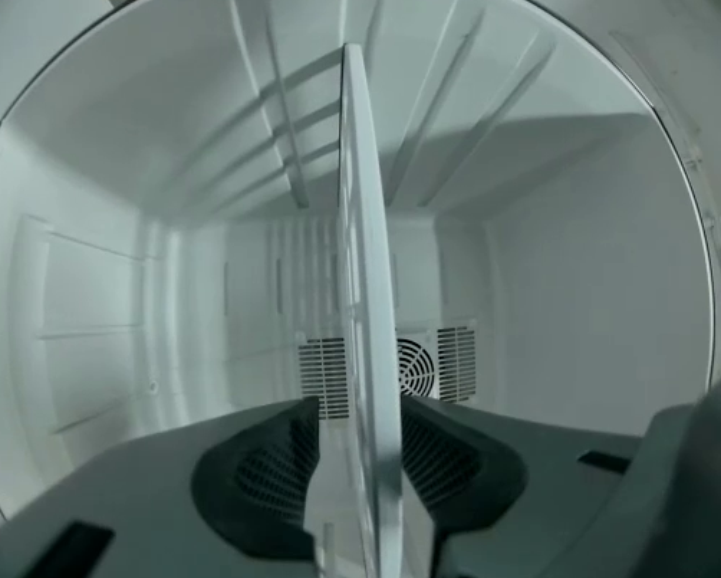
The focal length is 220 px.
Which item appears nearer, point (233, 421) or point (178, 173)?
point (233, 421)

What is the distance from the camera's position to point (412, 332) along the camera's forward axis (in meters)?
0.22

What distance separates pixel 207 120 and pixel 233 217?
0.12 m

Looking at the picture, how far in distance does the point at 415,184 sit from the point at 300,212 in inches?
4.40

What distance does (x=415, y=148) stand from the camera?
130mm

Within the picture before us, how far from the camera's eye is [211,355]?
199 mm

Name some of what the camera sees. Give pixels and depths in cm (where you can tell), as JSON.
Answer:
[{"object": "shelf", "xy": [359, 209]}, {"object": "white fridge", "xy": [84, 338]}, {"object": "fan grille", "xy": [427, 368], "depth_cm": 21.7}]

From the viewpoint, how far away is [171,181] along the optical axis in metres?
0.12

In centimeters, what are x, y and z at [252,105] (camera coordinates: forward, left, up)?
(8.3, 5.4, 9.2)

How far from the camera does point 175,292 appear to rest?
0.644 feet

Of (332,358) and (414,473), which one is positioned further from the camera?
(332,358)

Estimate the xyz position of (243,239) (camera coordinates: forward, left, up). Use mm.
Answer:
(211, 124, 53)

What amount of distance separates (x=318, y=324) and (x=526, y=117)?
0.768 ft

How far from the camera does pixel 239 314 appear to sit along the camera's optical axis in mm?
206

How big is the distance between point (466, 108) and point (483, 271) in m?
0.19

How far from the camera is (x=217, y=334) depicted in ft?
0.66

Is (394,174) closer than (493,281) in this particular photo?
Yes

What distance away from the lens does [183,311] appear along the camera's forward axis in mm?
197
